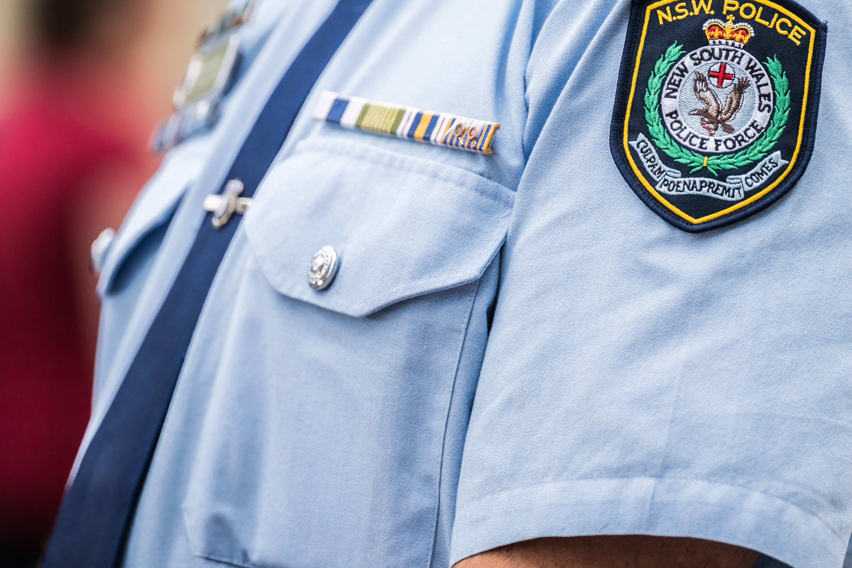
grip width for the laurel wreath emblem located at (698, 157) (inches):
2
